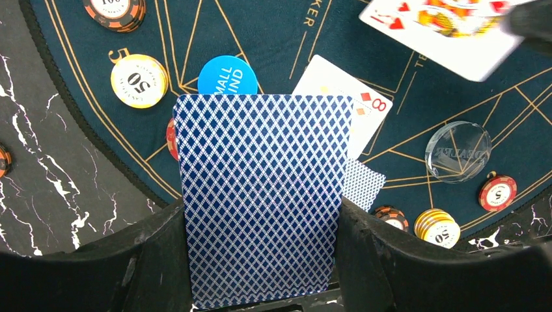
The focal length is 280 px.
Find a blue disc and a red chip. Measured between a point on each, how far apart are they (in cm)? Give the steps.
Blue disc: pixel (226, 77), depth: about 23.3 cm
Red chip: pixel (499, 191), depth: about 29.4 cm
Difference in the image plane: about 29.6 cm
Depth difference = 29.4 - 23.3 = 6.1 cm
Straight-line distance = sqrt(difference in the image plane^2 + depth difference^2) = sqrt(29.6^2 + 6.1^2) = 30.2 cm
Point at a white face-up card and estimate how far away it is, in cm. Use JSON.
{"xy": [325, 80], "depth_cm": 24.6}
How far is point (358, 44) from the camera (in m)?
0.24
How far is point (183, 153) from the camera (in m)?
0.10
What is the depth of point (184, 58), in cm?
23.0
